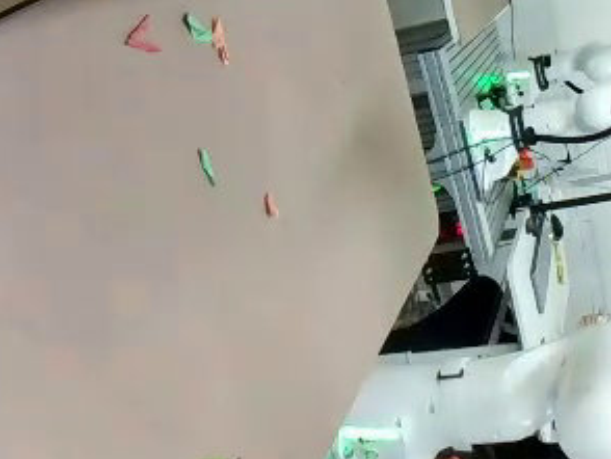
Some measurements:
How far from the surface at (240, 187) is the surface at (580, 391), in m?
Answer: 0.466 metres
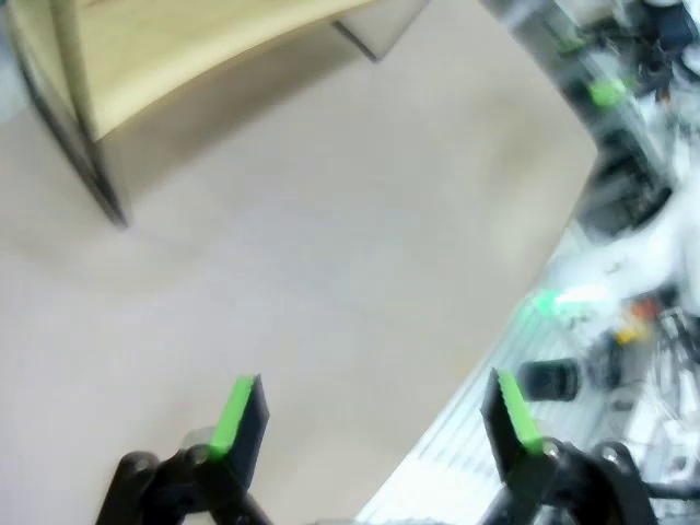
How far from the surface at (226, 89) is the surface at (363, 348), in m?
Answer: 0.334 metres
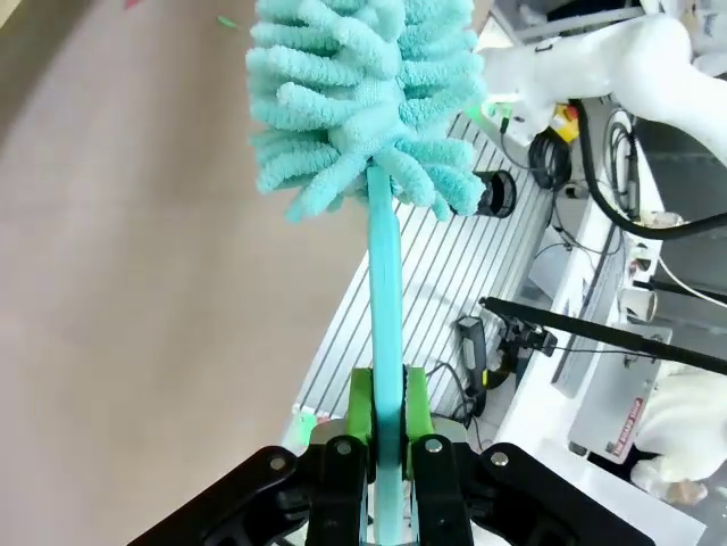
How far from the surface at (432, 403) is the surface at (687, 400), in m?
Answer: 1.243 metres
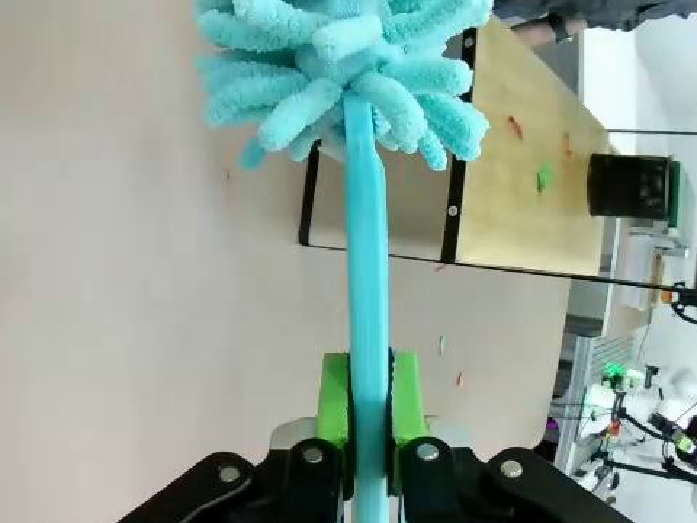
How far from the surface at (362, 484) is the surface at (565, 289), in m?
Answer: 1.023 metres
